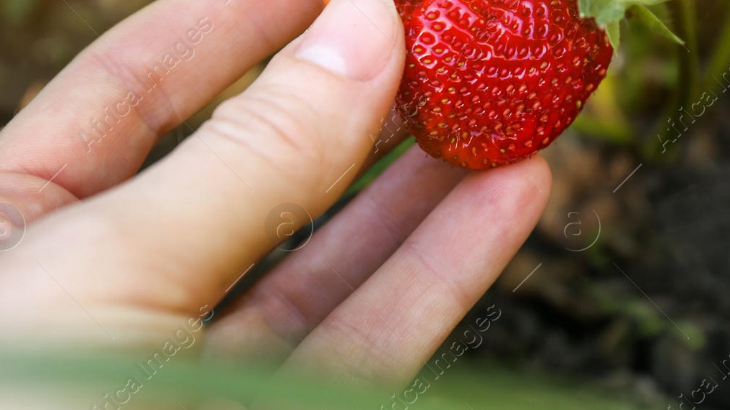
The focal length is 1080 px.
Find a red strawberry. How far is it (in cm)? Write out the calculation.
Pixel: (499, 68)
Endpoints: (404, 116), (593, 22)
Apparent size = √((593 − 404)² + (116 − 22)²) = 211 px
True size ≈ 3.4 cm
Depth = focal length × true size / apparent size = 1080 × 3.4 / 211 = 17.4 cm
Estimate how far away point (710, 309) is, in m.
0.252
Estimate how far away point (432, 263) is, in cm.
19.6
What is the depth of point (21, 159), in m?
0.197
